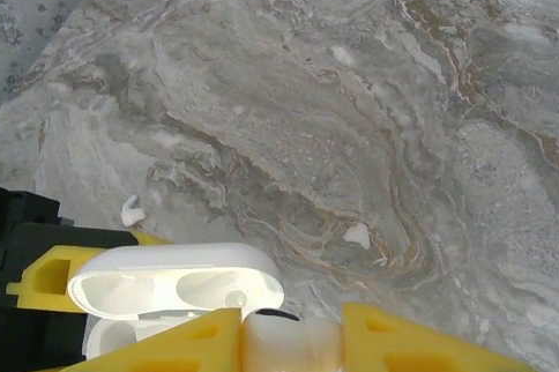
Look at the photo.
Without touching the camera, which way should the lid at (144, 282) be moved sideways so that it's centred horizontally in the frame?
=> right
Could you check if the earbud is to the left or right of the lid in this image?
=> right
